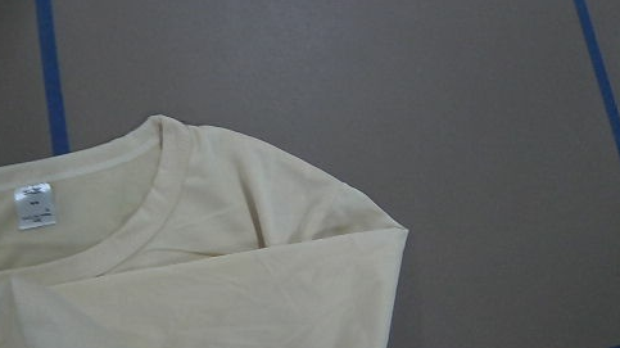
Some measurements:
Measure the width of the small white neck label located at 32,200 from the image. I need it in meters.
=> I'd say 0.021 m.
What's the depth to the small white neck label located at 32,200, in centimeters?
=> Roughly 36.3 cm from the viewpoint.
